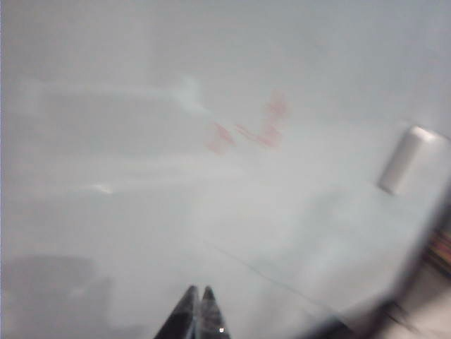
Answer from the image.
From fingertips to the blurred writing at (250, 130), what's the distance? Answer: 11.4 in
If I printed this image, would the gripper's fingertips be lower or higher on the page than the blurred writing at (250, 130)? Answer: lower
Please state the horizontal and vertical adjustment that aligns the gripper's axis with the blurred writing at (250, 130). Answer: right 1.1 in / down 2.3 in
